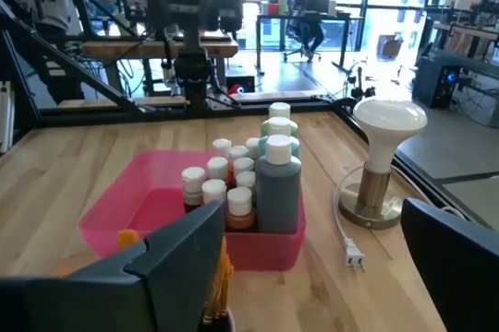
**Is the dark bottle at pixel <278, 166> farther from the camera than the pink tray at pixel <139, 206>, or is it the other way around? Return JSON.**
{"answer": "pink tray"}

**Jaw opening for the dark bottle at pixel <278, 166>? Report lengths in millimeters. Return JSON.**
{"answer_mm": 47}

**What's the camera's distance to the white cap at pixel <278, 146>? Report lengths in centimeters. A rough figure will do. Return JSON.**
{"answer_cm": 30}

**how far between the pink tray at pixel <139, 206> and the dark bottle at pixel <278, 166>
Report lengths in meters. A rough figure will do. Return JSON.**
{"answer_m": 0.27}

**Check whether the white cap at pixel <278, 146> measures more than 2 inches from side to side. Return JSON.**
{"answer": false}

